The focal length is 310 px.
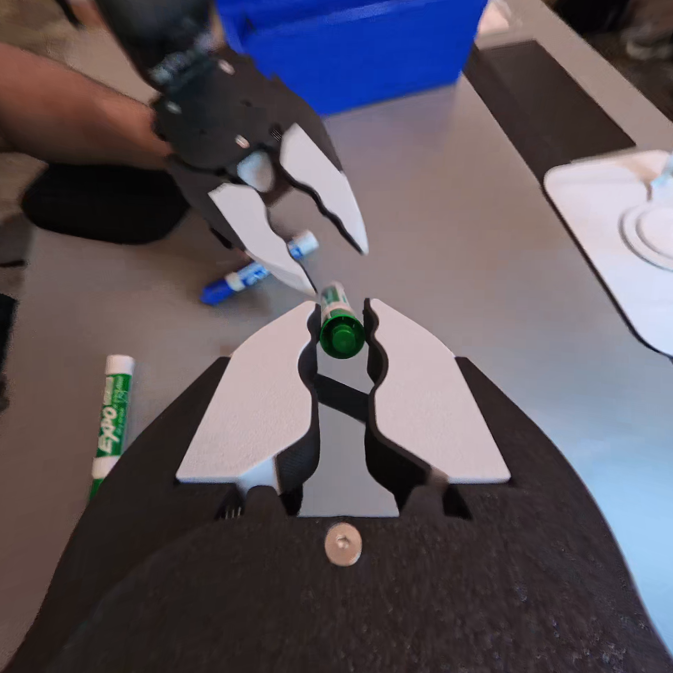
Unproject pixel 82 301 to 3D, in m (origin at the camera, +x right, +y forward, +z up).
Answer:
(-0.247, 0.311, 0.034)

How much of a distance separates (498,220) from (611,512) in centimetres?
26.6

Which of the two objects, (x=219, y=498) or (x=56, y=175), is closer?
(x=219, y=498)

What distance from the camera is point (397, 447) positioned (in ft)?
0.23

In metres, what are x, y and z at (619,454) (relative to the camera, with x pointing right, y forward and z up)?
(0.214, 0.235, -0.089)

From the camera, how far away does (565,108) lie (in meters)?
0.38

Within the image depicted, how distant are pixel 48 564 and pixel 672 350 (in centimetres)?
50.5

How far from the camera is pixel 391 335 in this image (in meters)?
0.10

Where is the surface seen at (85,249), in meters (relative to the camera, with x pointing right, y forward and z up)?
(-0.264, 0.335, 0.092)

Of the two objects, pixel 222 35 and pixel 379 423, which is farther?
pixel 222 35

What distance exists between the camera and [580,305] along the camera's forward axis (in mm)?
281

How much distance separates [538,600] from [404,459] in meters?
0.03

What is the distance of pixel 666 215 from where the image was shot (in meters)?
0.30

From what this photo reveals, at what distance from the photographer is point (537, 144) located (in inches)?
14.23

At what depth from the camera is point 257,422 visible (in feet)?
0.25

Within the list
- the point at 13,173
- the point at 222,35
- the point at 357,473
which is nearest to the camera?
the point at 357,473

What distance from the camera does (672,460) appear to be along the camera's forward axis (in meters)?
0.23

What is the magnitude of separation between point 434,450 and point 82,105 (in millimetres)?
385

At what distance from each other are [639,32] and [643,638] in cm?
293.8

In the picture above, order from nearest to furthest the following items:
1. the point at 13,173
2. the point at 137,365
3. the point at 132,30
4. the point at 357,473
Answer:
the point at 132,30, the point at 357,473, the point at 137,365, the point at 13,173

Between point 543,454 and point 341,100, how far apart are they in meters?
0.46

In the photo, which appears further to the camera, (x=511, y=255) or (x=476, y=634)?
(x=511, y=255)

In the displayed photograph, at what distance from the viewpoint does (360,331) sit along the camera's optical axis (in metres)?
0.12
